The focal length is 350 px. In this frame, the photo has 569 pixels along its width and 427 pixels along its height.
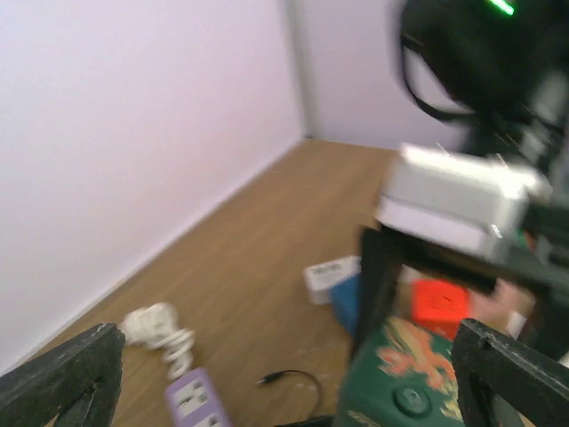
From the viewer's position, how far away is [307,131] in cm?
100.2

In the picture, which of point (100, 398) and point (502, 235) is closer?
point (100, 398)

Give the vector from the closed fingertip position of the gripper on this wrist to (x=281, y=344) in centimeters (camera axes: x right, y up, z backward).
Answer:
(-0.3, -13.5, -36.7)

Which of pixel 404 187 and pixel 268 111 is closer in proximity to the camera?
pixel 404 187

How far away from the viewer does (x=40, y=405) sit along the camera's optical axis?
0.214ft

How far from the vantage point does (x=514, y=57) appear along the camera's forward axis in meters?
0.158

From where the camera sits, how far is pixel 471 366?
0.084 meters

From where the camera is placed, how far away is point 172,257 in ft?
2.141

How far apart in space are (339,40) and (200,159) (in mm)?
433

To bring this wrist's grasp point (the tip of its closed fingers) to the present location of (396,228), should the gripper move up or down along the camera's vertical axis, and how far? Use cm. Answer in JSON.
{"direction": "up", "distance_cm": 3.0}

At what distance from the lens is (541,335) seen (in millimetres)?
141

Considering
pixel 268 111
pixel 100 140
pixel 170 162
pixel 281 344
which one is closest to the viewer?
pixel 281 344

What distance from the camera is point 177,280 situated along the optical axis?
60.0cm

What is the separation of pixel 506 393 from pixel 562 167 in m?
0.157

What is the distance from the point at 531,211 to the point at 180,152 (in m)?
0.652

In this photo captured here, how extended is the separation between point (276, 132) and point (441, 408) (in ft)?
2.680

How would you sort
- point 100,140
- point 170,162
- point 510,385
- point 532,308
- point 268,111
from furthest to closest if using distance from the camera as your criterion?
point 268,111 > point 170,162 > point 100,140 > point 532,308 > point 510,385

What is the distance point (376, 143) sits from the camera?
91.0cm

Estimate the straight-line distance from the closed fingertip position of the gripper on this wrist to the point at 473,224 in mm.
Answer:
67

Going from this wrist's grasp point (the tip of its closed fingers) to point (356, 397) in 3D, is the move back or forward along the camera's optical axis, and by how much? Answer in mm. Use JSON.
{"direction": "forward", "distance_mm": 52}

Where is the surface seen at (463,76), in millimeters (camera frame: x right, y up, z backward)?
(88, 68, -168)

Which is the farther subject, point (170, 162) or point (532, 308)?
point (170, 162)

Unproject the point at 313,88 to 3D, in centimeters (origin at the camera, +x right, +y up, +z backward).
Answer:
(8.1, 34.5, -93.2)

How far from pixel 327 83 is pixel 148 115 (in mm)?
484

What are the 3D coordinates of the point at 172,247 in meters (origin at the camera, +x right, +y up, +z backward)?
(-0.215, -0.059, -0.678)

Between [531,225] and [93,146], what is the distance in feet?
1.950

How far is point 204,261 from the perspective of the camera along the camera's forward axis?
626 millimetres
